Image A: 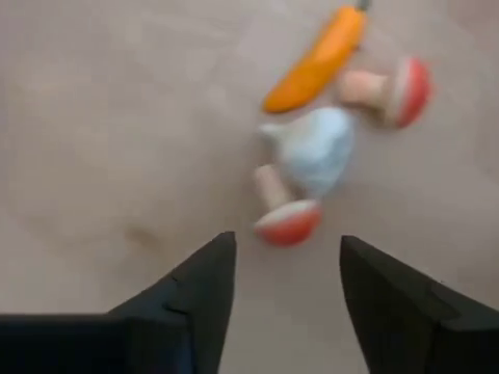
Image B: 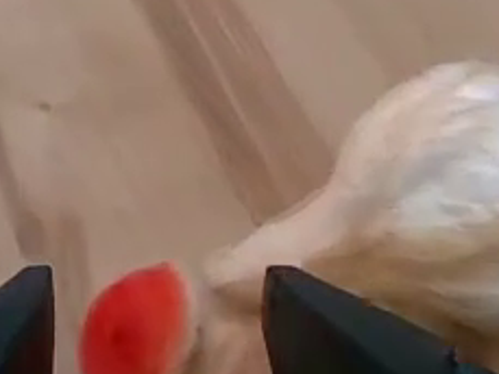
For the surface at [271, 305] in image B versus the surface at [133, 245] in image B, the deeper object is the surface at [133, 245] in image B.
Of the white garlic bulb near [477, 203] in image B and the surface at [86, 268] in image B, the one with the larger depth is the surface at [86, 268] in image B.
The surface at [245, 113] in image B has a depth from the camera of 167 millimetres.
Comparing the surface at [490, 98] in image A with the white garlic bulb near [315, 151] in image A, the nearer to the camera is the white garlic bulb near [315, 151] in image A.
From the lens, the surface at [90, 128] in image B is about 159 millimetres away.
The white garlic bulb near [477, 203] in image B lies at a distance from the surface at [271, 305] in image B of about 33 millimetres.
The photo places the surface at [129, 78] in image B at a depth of 170 millimetres.
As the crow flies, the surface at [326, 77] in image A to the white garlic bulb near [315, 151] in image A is 40 millimetres.
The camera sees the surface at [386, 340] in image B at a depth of 84 millimetres.
